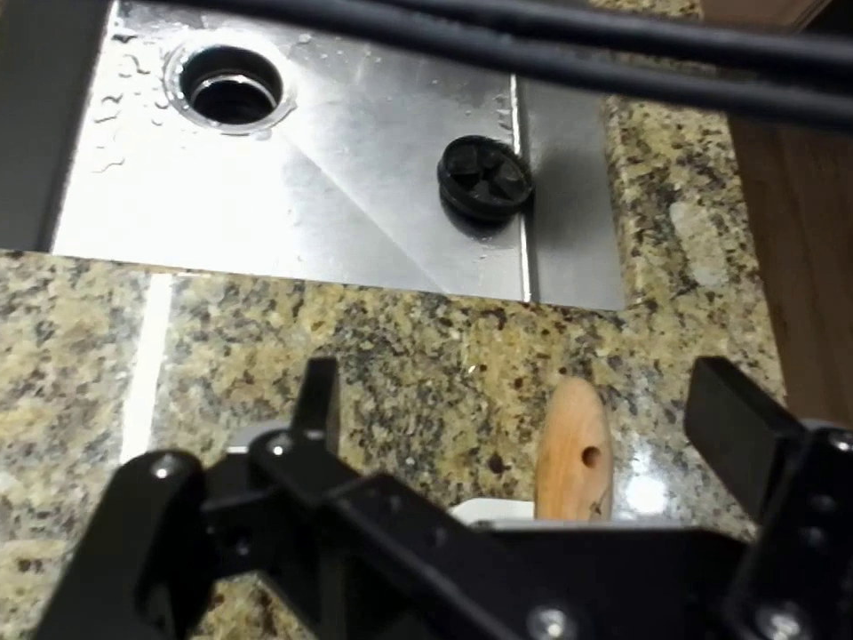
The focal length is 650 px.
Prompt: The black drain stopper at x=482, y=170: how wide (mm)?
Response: 87 millimeters

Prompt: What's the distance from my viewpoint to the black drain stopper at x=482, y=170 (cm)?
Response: 57.4 centimeters

